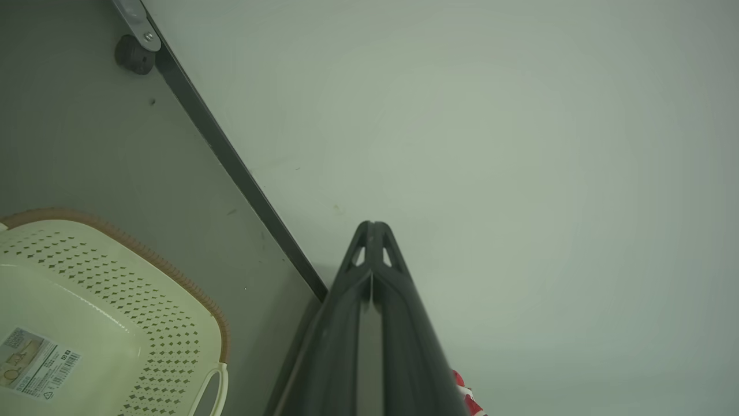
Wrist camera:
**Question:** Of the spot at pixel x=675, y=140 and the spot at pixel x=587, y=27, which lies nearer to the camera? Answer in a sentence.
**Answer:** Weighing the spot at pixel x=675, y=140 against the spot at pixel x=587, y=27 for camera distance, the nearer is the spot at pixel x=587, y=27.

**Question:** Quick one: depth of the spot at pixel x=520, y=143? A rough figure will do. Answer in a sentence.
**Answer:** The distance from the camera to the spot at pixel x=520, y=143 is 0.50m.

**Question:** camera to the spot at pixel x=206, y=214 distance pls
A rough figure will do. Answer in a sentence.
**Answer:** The distance between the camera and the spot at pixel x=206, y=214 comes out to 0.55m.

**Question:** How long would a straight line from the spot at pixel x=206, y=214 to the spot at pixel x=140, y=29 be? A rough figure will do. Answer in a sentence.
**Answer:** The Euclidean distance from the spot at pixel x=206, y=214 to the spot at pixel x=140, y=29 measures 0.34m.

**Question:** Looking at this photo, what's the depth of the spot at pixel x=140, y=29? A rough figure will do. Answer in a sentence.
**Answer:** From the viewpoint of this photo, the spot at pixel x=140, y=29 is 0.42m away.

